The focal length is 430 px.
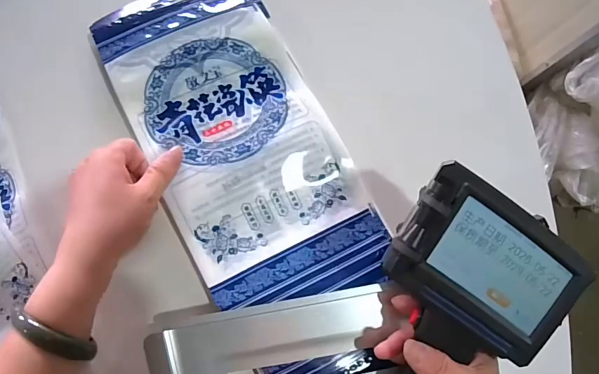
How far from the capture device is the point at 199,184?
34.6cm

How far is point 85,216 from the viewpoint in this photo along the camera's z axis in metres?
0.274

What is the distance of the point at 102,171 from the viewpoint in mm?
296

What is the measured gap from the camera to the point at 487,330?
273 millimetres

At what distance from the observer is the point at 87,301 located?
0.857ft

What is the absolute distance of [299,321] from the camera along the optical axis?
1.072 ft

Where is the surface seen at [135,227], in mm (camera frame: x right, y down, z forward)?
(-116, 26, 290)

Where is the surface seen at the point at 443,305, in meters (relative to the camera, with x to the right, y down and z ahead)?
(0.101, 0.078, 0.281)

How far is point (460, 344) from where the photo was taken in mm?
283

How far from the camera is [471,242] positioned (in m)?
0.275

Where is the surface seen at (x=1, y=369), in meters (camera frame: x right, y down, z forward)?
(-0.195, 0.108, 0.213)

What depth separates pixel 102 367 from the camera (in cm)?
32.1
